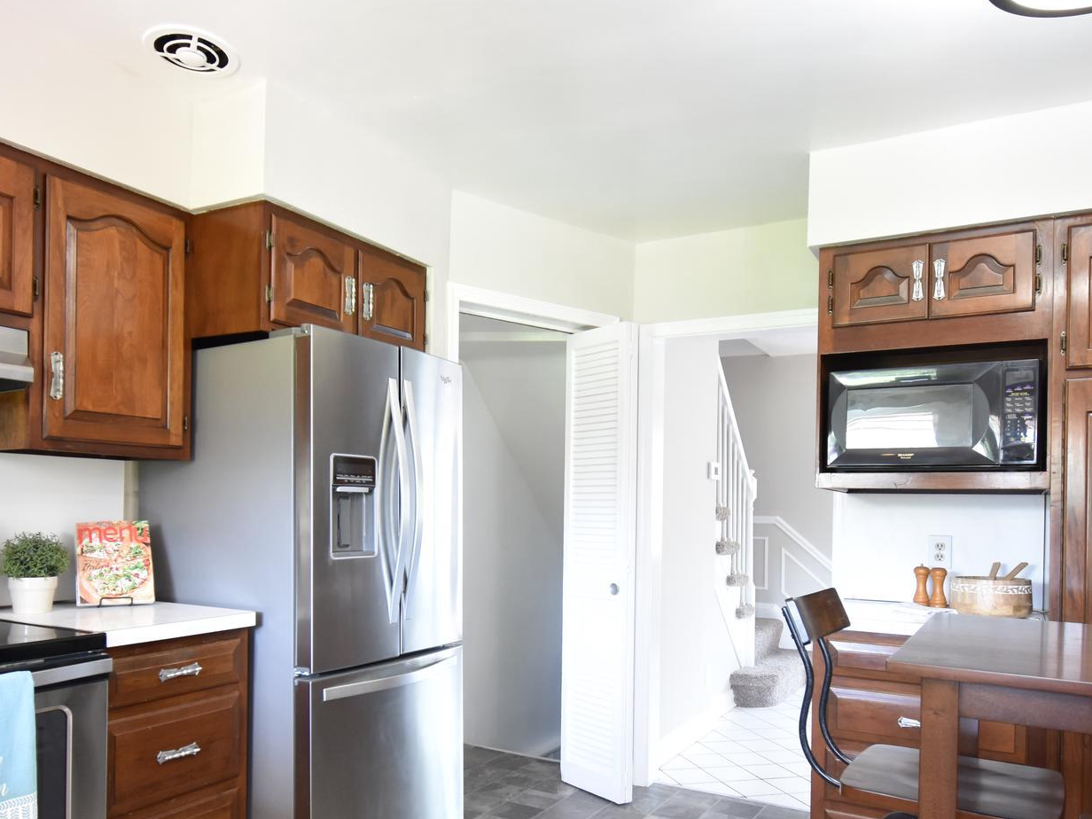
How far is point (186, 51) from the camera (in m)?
2.153
